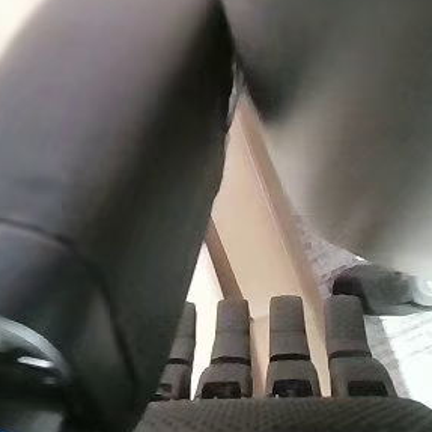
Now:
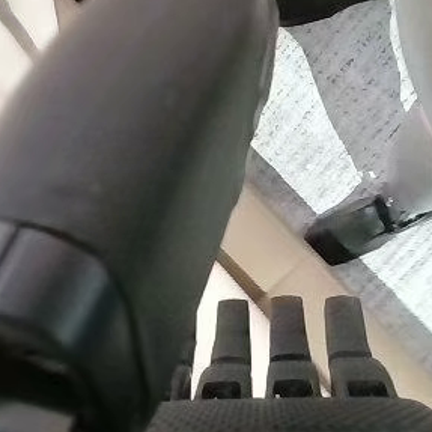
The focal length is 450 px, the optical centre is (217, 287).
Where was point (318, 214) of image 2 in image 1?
[356, 262]
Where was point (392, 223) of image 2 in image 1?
[415, 300]
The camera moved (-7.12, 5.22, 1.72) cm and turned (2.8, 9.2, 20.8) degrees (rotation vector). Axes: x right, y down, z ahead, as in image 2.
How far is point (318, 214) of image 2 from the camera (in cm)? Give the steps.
Same point in image 1: (356, 262)
Lens distortion: small
With the camera's turn undone = (356, 262) rotated by (-2.8, -9.2, -20.8) degrees = (268, 251)
Parallax in x = 268 - 318 = -50 px
Pixels from centre = 268 - 217 = 51 px
Depth = (focal length * move right - pixels from centre * move ahead) / parallax = (450 * (-7.12) - 51 * 1.72) / (-50) = (-3204 - 87.72) / (-50) = -3291.72 / (-50) = 65.8 cm
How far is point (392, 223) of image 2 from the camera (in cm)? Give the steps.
Same point in image 1: (415, 300)
Lens distortion: small
With the camera's turn undone = (415, 300) rotated by (-2.8, -9.2, -20.8) degrees = (331, 266)
Parallax in x = 331 - 392 = -61 px
Pixels from centre = 331 - 217 = 114 px
Depth = (focal length * move right - pixels from centre * move ahead) / parallax = (450 * (-7.12) - 114 * 1.72) / (-61) = (-3204 - 196.08) / (-61) = -3400.08 / (-61) = 55.7 cm
